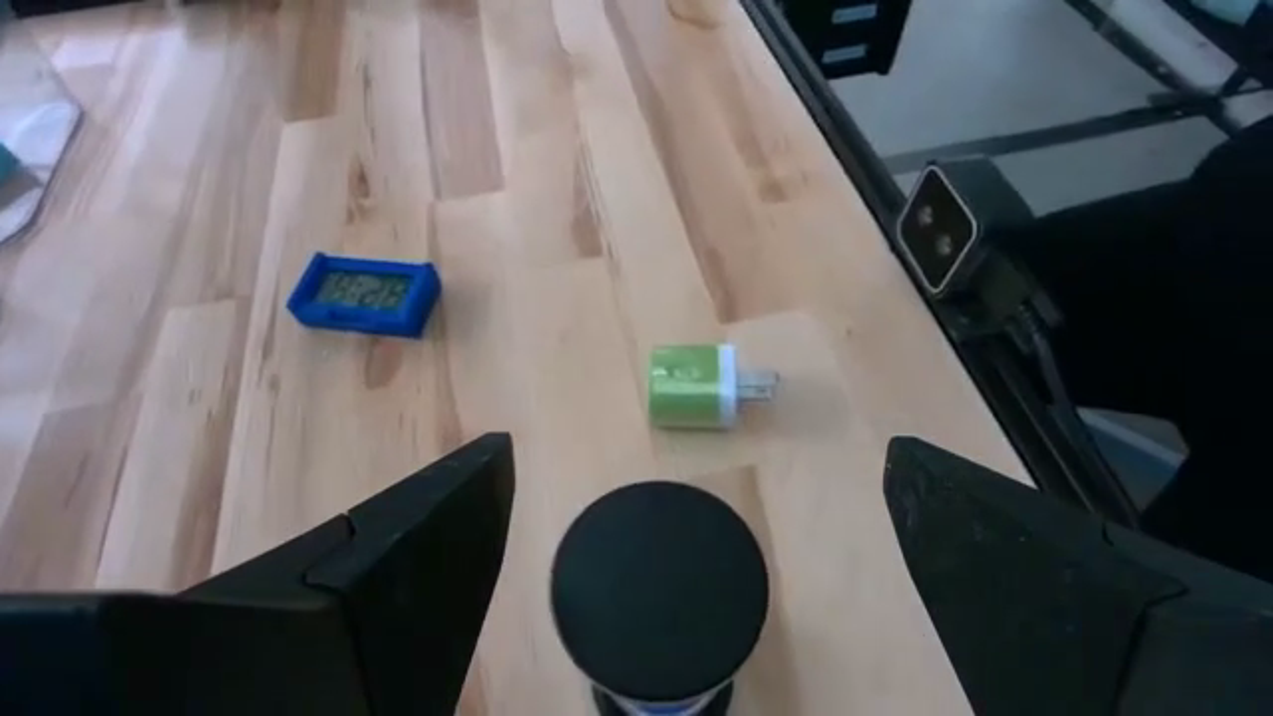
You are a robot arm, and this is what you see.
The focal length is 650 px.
What does the green plug measure across?
The width across the green plug works out to 3.3cm.
How long is the green plug, as best you can tell?
Taking its longest dimension, the green plug measures about 5.2cm.
Which has more distance from the camera: the green plug or the black-topped hourglass?
In this photo, of the black-topped hourglass and the green plug, the more distant one is the green plug.
